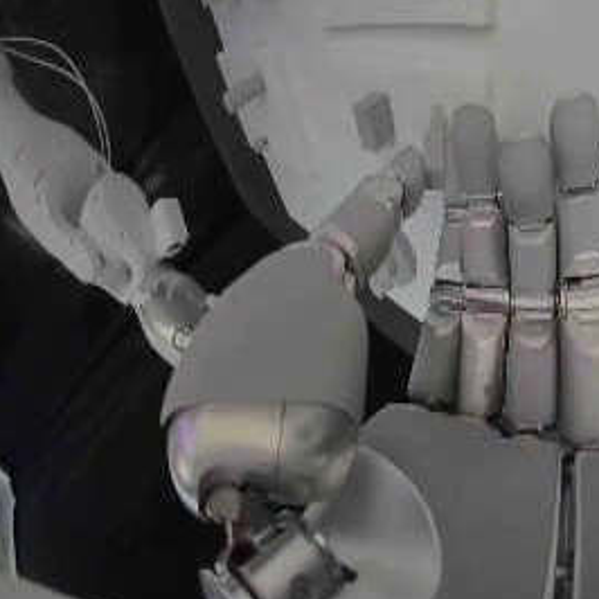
In the comparison between the surface at (478, 334) and the surface at (404, 314), the closer to the camera is the surface at (478, 334).
The real-world distance between the surface at (487, 336) and the surface at (523, 246) is approximately 2.5 cm.
The z-distance from the camera to the surface at (404, 311) is 33.1 cm.
